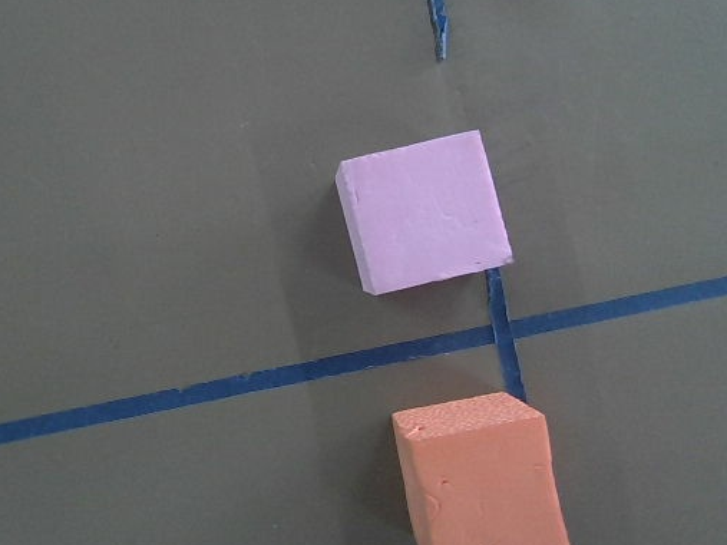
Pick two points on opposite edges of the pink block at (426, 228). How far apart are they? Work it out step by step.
Physical size ≈ 5.8 cm
Endpoints: (407, 147), (438, 279)
Size in the image = √((438 - 407)² + (279 - 147)²) = 136 px
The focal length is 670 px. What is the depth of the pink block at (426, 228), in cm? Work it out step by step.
Depth = focal length · physical size / size in the image = 670 · 5.8 / 136 = 28.6 cm
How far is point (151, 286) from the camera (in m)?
0.336
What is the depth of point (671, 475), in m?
0.344
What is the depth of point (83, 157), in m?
0.338
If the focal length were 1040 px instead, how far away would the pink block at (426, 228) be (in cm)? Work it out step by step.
Depth = focal length · physical size / size in the image = 1040 · 5.8 / 136 = 44.4 cm
